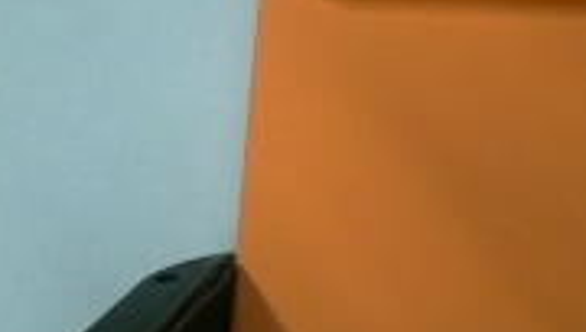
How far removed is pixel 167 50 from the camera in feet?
0.399

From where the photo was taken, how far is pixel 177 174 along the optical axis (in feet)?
0.374

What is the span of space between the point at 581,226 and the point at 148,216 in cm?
6.4

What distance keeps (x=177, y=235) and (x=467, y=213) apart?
0.155 ft

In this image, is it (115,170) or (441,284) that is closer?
(441,284)

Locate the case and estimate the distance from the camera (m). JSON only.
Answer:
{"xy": [516, 148], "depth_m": 0.083}

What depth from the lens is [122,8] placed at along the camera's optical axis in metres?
0.126

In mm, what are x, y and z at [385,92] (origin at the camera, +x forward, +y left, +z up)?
(89, -12, 9)

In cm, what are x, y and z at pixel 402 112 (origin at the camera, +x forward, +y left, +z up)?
(8.8, -1.4, 0.7)

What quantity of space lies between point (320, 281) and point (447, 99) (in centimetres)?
2.7

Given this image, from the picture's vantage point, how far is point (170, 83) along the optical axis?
120mm

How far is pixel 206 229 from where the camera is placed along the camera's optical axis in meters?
0.110

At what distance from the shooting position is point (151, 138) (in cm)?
11.7

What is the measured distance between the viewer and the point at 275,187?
8.9 cm

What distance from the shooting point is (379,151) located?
0.285ft

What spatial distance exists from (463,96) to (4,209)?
0.072 m

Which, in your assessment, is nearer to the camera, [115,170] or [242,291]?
[242,291]
